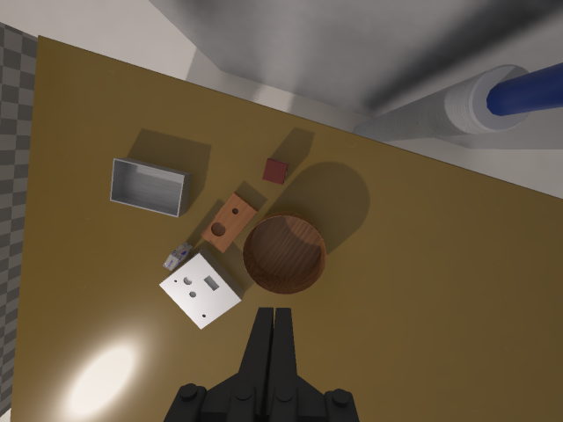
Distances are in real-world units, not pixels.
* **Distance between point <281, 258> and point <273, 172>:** 15.5 cm
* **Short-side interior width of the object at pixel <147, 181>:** 6.6 cm
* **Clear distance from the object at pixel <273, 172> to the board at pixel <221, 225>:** 5.0 cm
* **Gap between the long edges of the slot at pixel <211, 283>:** 1.4 cm
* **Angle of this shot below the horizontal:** 76°
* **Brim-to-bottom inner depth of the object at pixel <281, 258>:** 4.9 cm
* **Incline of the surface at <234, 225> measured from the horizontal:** 0°
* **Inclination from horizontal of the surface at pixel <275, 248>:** 0°
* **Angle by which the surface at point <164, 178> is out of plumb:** 90°
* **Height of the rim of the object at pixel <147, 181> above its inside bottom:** 3.0 cm
